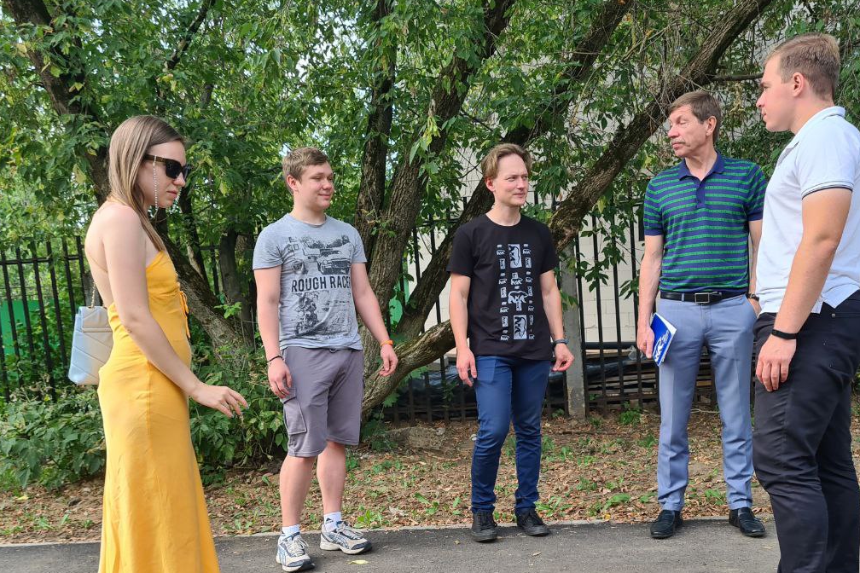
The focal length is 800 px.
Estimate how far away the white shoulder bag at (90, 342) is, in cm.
303.1
